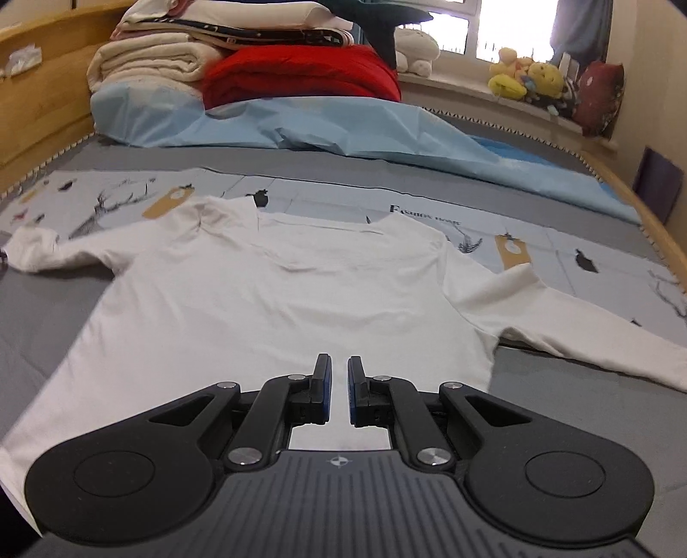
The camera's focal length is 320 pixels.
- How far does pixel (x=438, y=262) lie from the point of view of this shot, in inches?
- 17.4in
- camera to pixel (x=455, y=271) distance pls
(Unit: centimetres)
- 43.1cm
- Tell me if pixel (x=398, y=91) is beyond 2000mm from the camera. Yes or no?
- no
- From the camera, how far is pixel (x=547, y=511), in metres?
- 0.036m
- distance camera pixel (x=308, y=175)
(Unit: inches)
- 25.0in
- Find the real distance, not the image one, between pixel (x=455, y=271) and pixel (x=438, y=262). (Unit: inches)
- 1.1in
